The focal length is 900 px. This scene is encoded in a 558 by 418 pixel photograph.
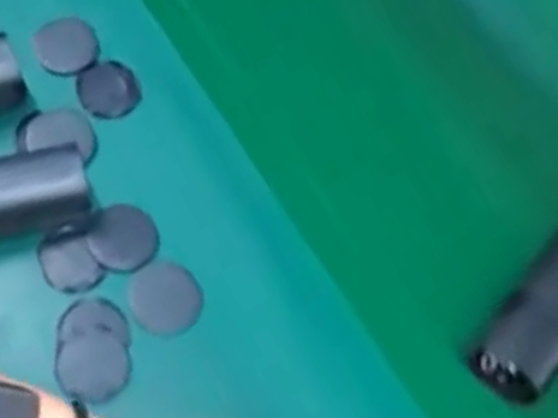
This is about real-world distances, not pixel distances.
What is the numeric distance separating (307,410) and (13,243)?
44.4 centimetres

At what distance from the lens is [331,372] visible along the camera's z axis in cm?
97.2

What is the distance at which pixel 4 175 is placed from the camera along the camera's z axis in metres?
0.603

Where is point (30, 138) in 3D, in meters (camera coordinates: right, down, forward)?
(-0.188, -0.053, 0.658)

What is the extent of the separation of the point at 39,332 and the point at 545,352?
0.343 metres

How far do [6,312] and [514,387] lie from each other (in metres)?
0.358

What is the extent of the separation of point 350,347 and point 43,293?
44.2 cm

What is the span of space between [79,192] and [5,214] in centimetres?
5.4

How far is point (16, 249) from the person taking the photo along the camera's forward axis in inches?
24.68

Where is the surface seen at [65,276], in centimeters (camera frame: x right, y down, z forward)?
(-15.2, 4.9, 62.3)

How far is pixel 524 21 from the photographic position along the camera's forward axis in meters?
1.685

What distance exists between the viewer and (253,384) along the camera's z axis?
3.137ft

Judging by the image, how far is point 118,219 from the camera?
65.0 cm

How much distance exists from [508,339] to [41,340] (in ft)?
1.047

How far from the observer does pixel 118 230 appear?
64.5 cm

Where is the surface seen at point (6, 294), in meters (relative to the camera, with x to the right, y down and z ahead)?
(-0.192, 0.061, 0.610)

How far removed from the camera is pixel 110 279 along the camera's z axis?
0.629 meters

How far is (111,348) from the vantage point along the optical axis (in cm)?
60.9
